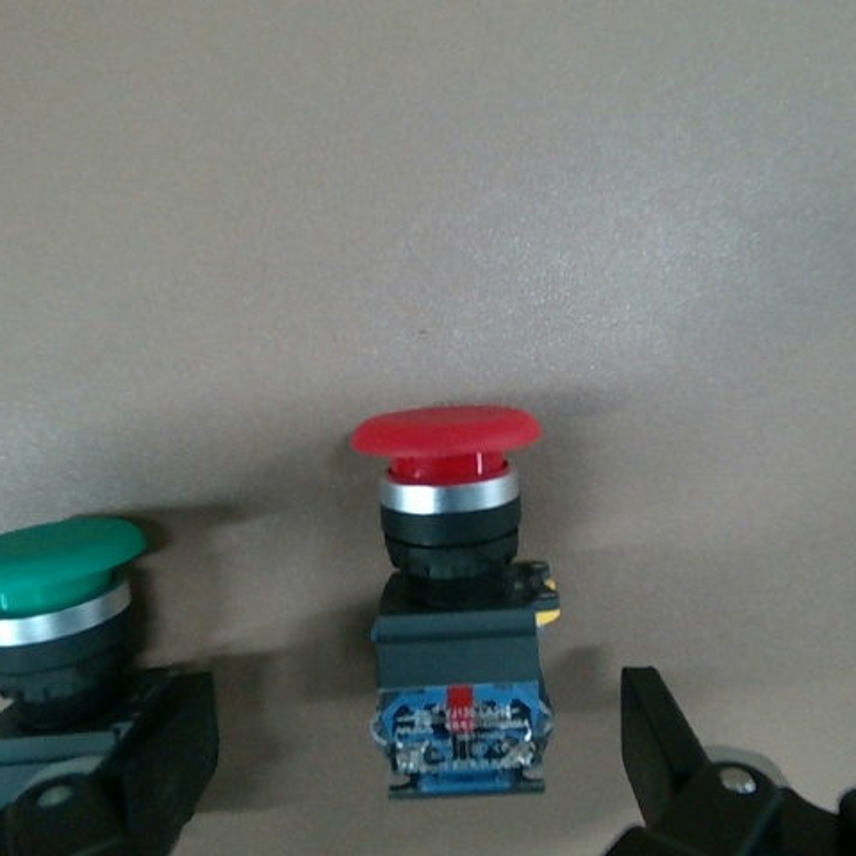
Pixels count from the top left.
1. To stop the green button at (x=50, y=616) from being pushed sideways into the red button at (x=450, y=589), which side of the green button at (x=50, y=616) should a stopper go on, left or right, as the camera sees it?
right
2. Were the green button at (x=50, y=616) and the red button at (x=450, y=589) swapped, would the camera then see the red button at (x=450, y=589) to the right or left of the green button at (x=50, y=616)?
left
